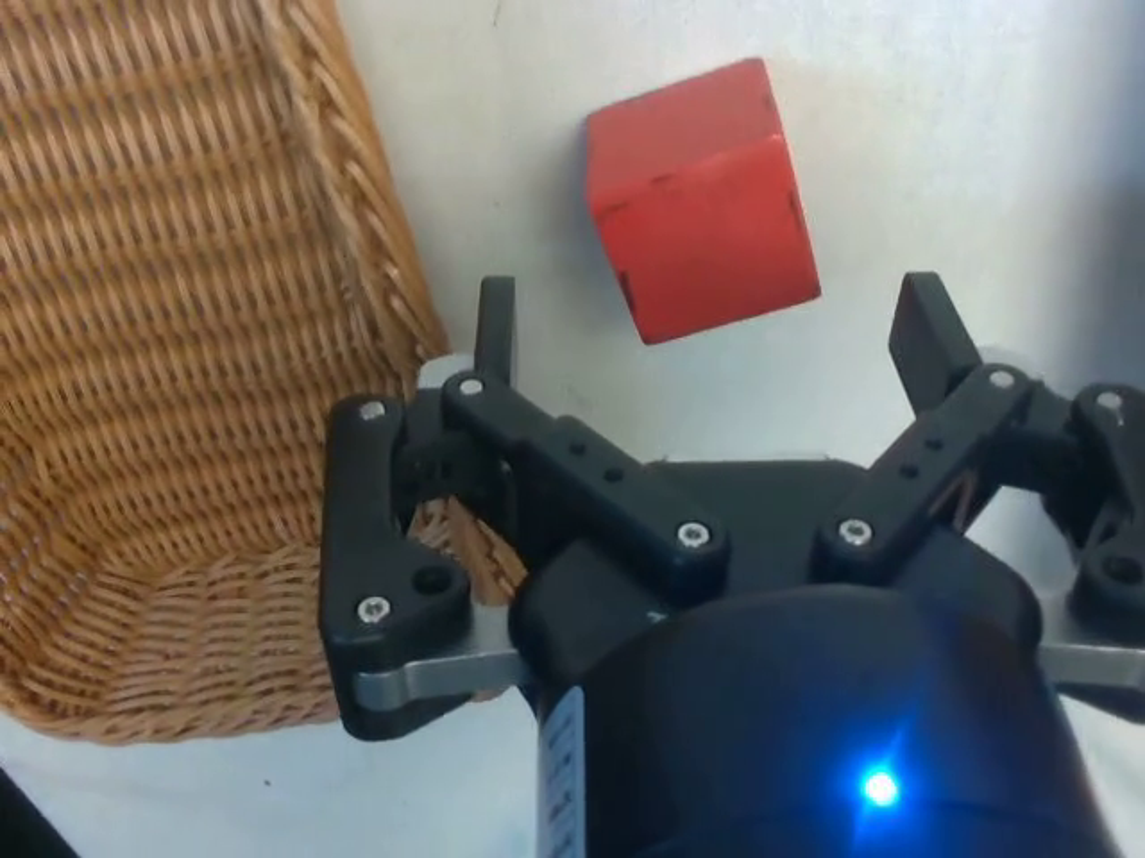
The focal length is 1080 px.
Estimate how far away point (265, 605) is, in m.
0.388
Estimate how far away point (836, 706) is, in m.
0.106
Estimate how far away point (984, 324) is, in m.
0.339
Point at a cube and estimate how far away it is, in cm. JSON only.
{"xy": [702, 197], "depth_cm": 25.8}
